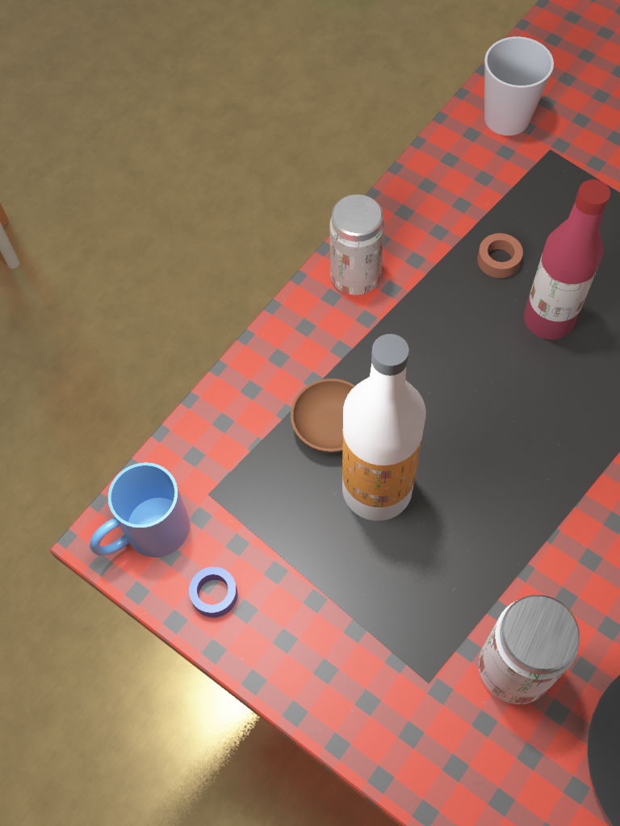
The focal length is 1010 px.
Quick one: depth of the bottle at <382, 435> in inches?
35.5
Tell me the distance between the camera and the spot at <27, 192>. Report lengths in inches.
95.4
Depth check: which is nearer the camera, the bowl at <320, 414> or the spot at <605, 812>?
spot at <605, 812>
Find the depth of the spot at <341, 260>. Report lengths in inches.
45.1
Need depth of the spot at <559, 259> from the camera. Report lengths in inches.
41.2
